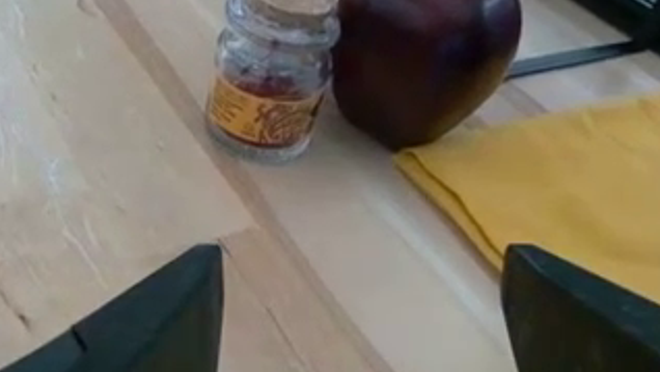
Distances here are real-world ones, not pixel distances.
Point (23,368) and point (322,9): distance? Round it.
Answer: 7 inches
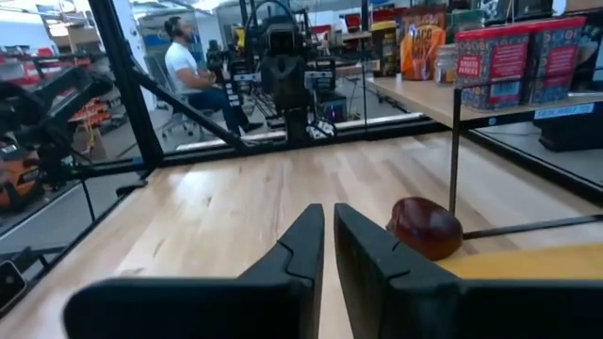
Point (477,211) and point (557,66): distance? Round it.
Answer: 7 inches
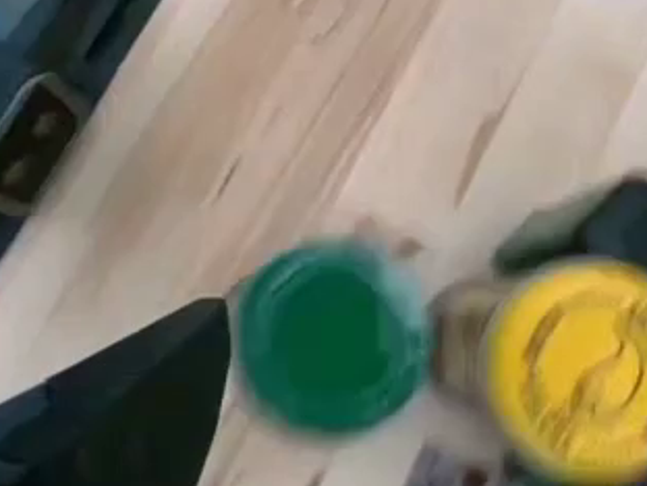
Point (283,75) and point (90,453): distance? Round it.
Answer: 8 inches
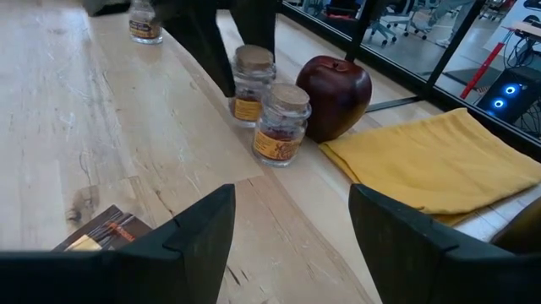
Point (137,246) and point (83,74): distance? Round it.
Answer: 11 inches
